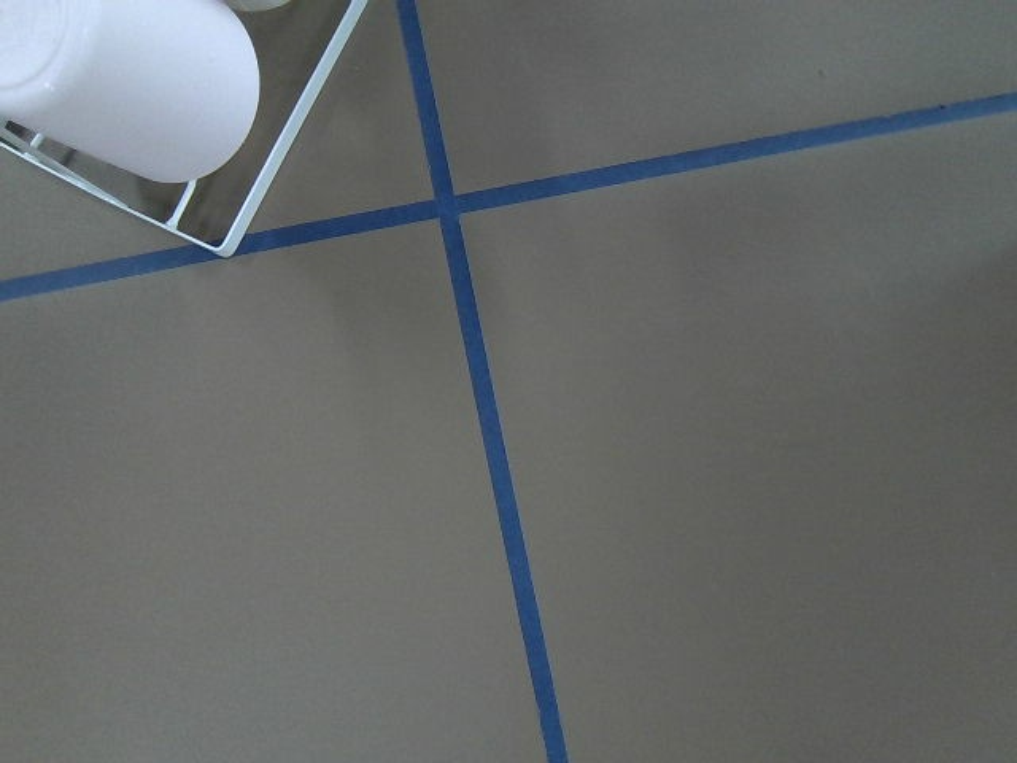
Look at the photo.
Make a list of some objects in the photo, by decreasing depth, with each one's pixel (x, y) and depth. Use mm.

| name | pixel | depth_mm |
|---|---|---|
| white wire rack | [215, 212] | 367 |
| white cup | [166, 91] | 243 |

